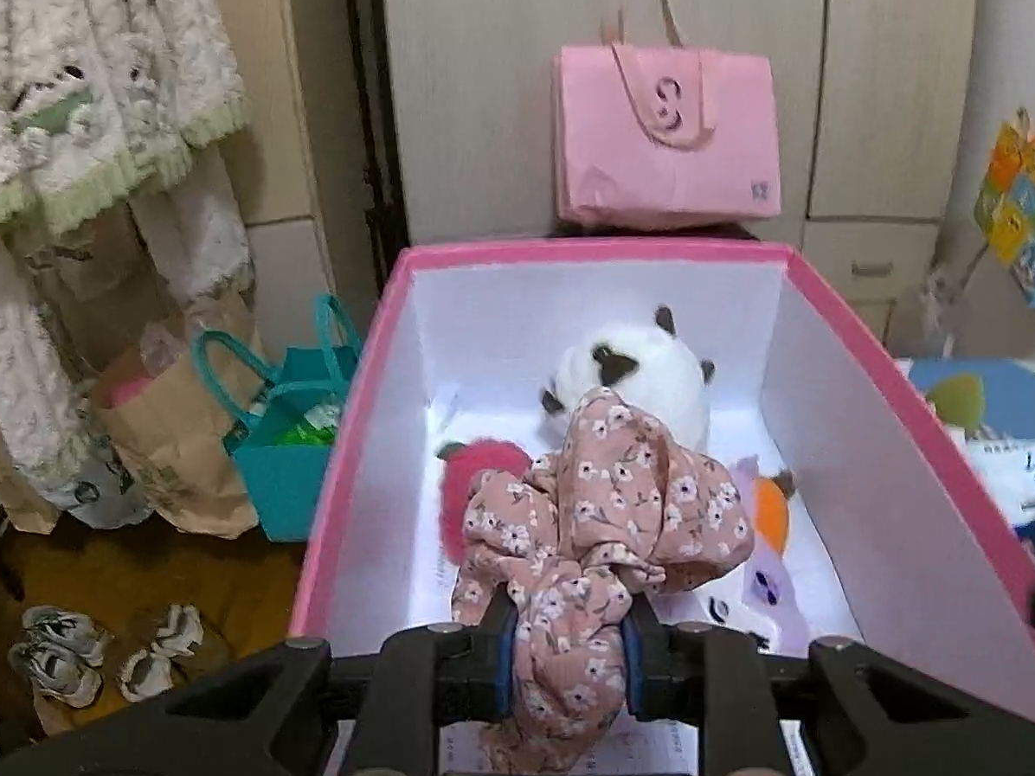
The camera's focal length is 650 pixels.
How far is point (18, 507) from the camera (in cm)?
91.9
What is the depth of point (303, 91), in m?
0.884
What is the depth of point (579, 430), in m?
0.148
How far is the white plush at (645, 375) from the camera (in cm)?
32.1
